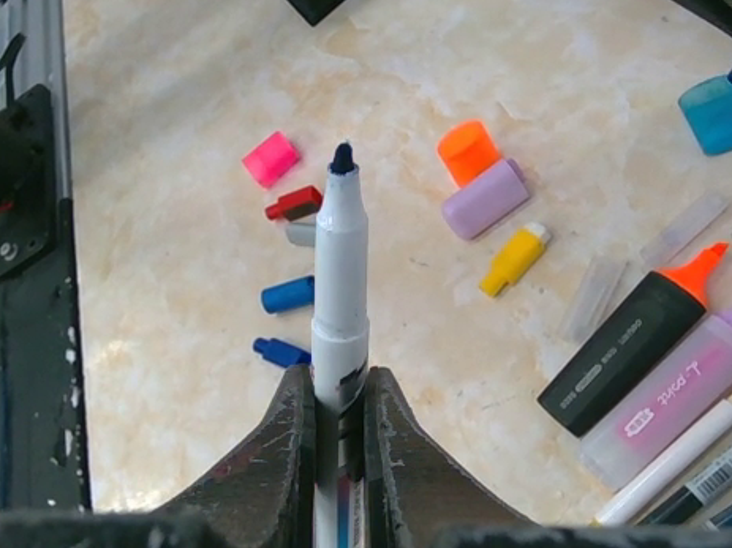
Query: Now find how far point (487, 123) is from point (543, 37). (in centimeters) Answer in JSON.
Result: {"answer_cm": 6.1}
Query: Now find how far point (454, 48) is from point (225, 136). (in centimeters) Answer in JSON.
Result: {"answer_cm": 16.7}
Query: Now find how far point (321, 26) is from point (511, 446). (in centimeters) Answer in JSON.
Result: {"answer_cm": 32.4}
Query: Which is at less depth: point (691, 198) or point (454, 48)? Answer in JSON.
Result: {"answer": "point (691, 198)"}
